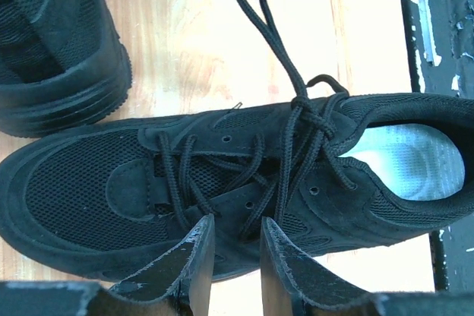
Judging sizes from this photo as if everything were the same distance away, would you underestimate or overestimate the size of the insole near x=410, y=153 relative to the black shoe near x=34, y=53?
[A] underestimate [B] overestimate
A

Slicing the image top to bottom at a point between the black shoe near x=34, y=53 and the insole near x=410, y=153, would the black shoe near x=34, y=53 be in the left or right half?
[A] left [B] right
A

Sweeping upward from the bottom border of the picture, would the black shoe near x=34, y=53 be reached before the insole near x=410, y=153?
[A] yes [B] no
B

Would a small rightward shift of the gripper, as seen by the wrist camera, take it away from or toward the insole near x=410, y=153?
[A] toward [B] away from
A

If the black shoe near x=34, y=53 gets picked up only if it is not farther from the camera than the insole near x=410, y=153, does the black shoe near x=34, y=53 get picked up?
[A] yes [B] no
A

